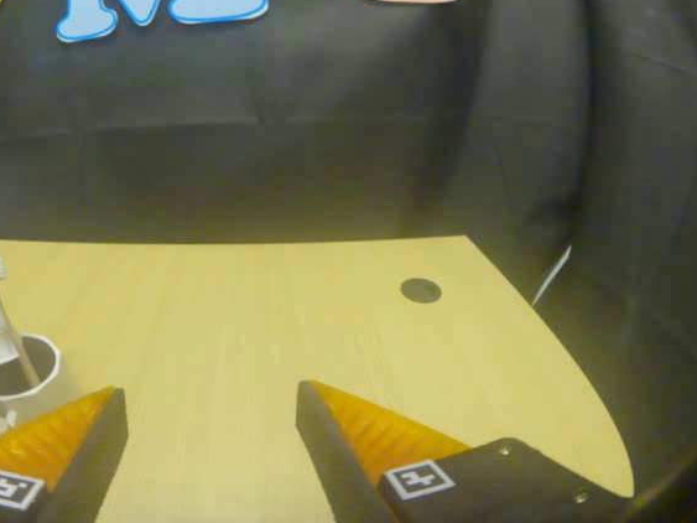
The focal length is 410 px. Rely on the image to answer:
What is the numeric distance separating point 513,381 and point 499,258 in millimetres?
367

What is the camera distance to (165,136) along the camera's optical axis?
0.516 metres

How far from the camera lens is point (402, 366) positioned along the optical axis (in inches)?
15.31

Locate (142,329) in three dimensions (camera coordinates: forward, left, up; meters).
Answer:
(0.387, 0.216, -0.090)

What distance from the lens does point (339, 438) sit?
4.53 inches

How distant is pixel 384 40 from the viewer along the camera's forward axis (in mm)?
491

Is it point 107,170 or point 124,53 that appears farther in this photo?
point 107,170

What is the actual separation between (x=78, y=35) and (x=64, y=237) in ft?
1.336

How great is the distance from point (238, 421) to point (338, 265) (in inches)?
11.47

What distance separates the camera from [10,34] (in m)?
0.366

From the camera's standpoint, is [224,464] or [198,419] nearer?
[224,464]

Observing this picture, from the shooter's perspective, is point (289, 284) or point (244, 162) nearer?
point (289, 284)

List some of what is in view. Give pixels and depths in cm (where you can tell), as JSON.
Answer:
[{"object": "white cup", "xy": [16, 379]}, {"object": "bench", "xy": [255, 331], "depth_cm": 41.3}]

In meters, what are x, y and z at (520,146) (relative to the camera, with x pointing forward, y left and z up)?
(0.592, -0.300, 0.191)

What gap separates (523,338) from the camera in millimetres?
430

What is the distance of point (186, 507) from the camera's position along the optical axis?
22.3 cm

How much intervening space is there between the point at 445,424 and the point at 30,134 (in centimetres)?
74.3

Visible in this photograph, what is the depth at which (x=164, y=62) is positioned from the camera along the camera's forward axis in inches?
18.09
